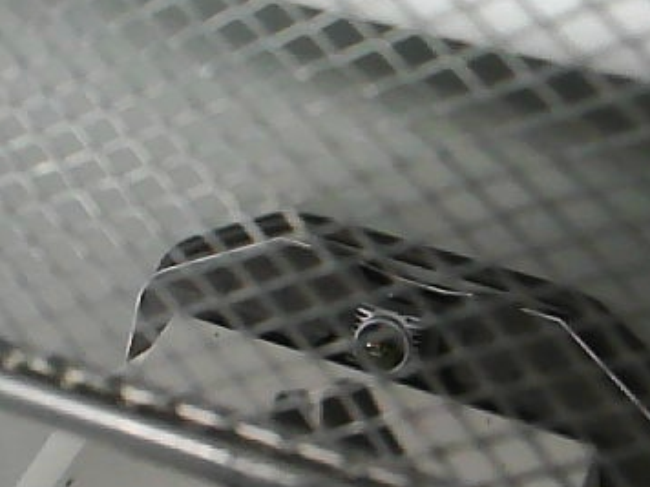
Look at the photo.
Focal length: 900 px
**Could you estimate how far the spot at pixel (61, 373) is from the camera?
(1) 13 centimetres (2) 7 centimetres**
1

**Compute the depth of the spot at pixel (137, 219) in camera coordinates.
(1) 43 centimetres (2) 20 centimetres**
2

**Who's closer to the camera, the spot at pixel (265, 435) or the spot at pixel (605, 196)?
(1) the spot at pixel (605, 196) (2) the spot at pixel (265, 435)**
2

